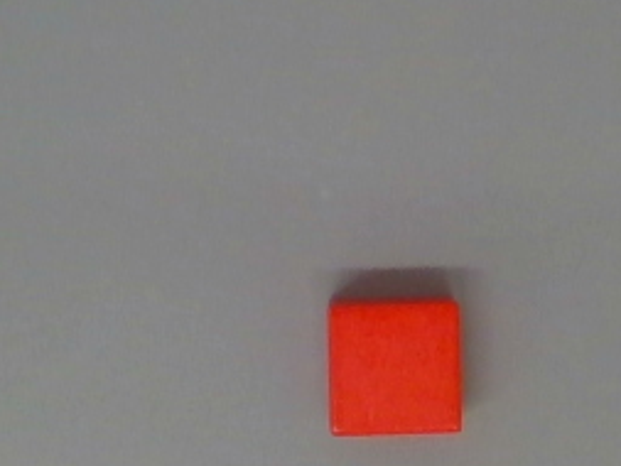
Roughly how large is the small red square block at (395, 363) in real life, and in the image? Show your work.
Actual span ≈ 4.3 cm
Endpoints: (395, 302), (395, 432)
Span in the image = 432 − 302 = 130 px
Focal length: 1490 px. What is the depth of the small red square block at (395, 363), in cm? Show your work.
Depth = focal length × actual span / span in the image = 1490 × 4.3 / 130 = 49.3 cm
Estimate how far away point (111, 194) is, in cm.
52.5
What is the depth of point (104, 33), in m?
0.528
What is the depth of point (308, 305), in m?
0.526
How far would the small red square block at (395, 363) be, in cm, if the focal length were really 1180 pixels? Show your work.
Depth = focal length × actual span / span in the image = 1180 × 4.3 / 130 = 39.0 cm
